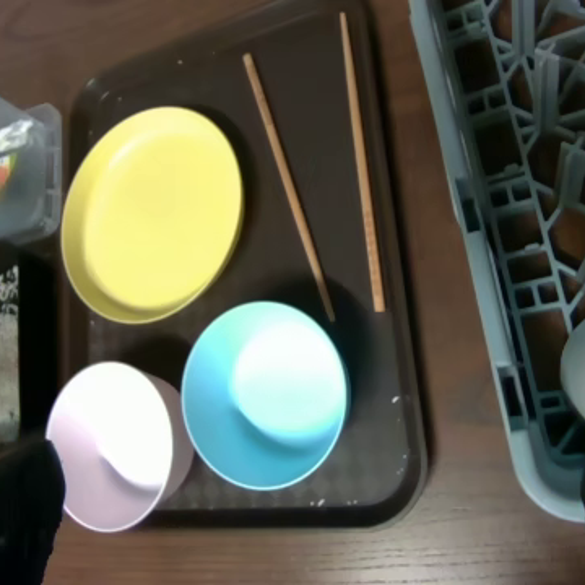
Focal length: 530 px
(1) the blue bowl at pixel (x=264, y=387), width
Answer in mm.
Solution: Roughly 112 millimetres.
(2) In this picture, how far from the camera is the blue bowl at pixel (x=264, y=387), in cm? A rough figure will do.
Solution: It's roughly 38 centimetres from the lens.
